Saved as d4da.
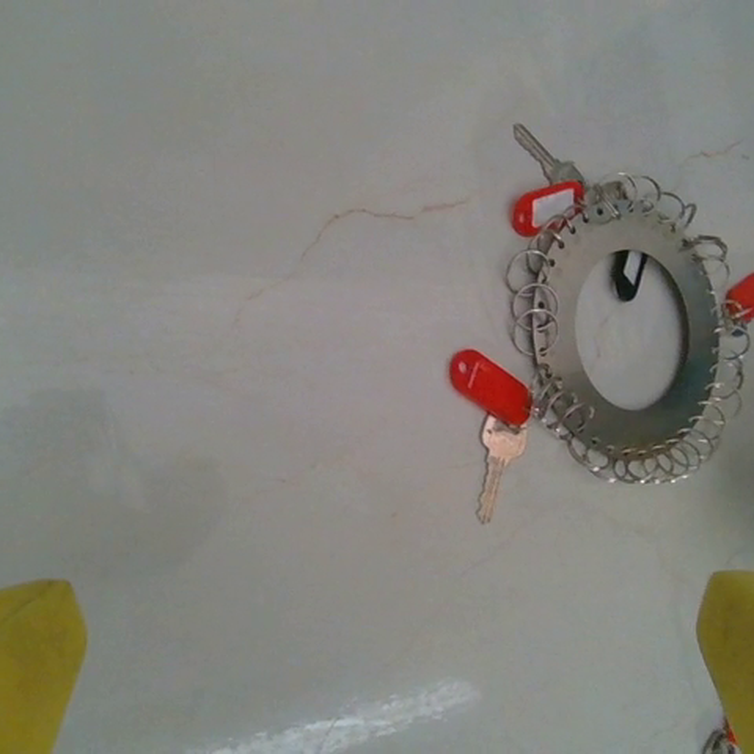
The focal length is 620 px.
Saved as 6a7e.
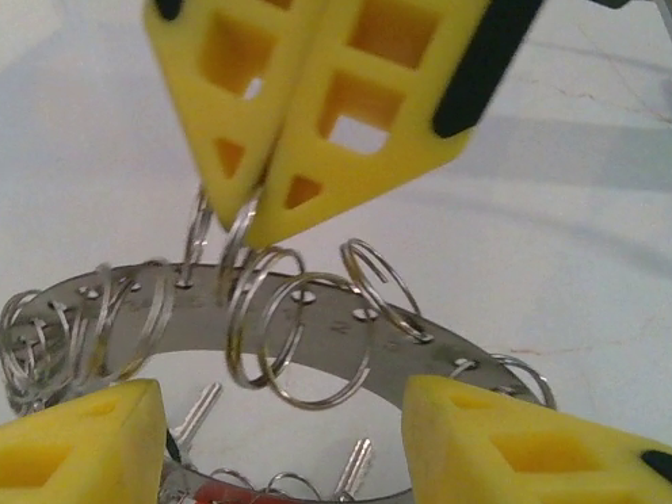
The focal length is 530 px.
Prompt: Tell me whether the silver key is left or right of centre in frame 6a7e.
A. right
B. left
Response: B

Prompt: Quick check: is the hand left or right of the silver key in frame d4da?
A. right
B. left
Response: B

